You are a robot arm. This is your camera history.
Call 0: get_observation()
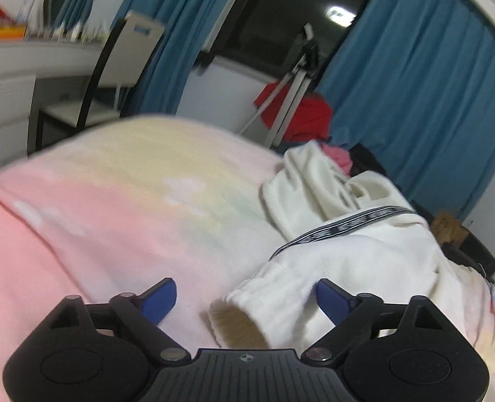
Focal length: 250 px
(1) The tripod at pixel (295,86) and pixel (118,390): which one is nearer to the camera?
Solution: pixel (118,390)
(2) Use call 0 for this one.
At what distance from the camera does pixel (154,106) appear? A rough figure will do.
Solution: 1.5 metres
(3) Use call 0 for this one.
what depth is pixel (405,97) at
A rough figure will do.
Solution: 1.3 metres
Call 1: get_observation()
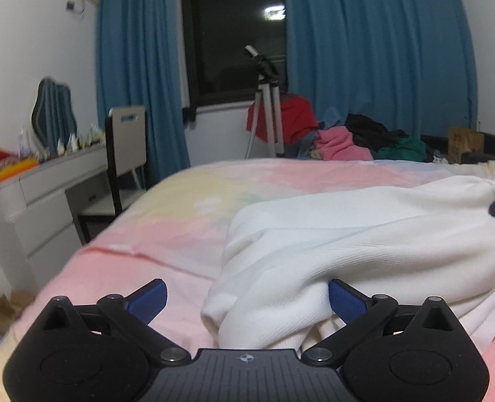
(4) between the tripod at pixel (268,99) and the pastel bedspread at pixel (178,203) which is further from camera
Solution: the tripod
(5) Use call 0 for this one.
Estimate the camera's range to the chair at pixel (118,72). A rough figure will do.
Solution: 0.9 metres
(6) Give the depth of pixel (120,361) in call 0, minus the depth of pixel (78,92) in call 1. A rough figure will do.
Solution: -1.4 metres
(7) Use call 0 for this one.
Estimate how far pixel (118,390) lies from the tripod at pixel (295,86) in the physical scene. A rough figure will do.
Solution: 1.1 metres
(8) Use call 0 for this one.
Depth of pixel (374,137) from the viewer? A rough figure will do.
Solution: 1.5 metres
